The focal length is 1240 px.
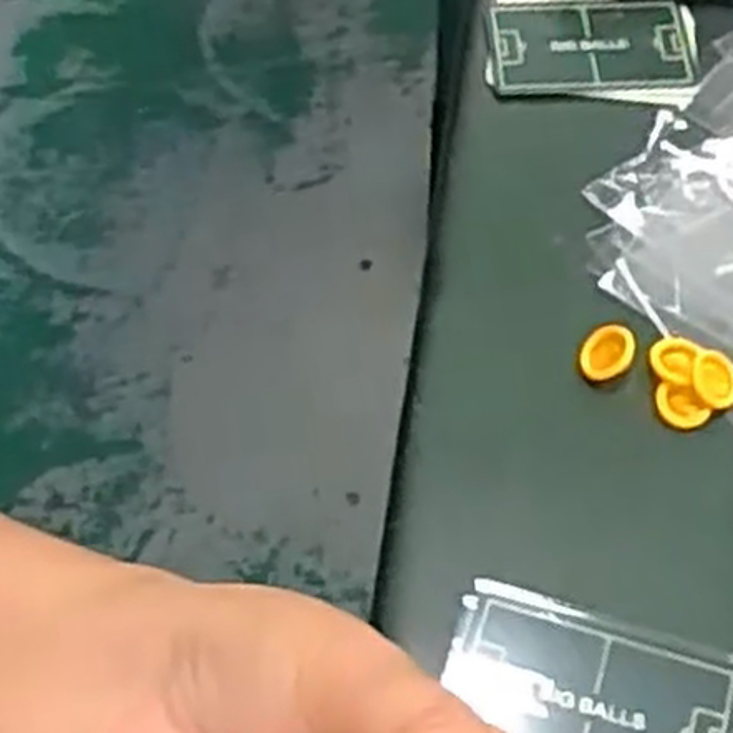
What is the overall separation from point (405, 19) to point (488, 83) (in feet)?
3.860

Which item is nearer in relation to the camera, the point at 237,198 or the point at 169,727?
the point at 169,727

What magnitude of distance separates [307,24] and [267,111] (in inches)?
6.49

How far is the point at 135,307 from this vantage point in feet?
4.578

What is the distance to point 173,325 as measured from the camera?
1383 millimetres

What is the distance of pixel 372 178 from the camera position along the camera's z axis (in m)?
1.478

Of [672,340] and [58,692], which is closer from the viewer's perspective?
[58,692]

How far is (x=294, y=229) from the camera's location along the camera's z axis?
4.758 feet

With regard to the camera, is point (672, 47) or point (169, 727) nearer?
point (169, 727)

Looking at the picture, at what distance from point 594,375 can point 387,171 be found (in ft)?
3.541

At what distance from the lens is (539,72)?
51.6cm

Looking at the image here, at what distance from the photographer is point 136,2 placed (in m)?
1.684

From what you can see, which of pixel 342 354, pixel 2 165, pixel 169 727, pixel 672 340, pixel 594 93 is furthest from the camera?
pixel 2 165

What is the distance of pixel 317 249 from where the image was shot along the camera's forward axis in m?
1.433

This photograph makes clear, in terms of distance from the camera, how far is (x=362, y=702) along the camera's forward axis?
0.217 meters

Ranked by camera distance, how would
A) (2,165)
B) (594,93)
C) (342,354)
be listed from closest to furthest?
(594,93) → (342,354) → (2,165)

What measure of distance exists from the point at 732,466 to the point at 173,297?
3.442 ft

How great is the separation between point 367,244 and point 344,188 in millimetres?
88

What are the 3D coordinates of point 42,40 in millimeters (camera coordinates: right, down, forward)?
(-418, -421, 1653)

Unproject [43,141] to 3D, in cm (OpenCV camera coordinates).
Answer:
(-38.6, -26.9, 153.1)

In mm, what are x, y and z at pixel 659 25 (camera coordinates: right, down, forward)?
(124, -144, 523)

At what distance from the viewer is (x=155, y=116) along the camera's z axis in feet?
5.088

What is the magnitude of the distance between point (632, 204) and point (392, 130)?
107.7 centimetres
